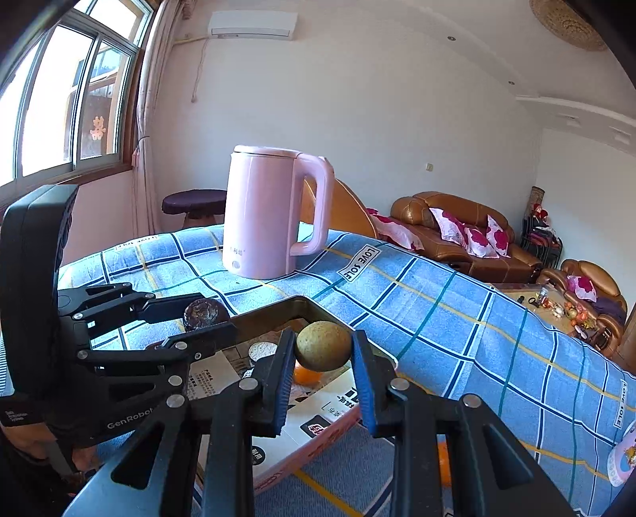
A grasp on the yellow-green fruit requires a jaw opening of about 1.0 inches.
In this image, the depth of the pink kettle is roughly 15.3 inches.
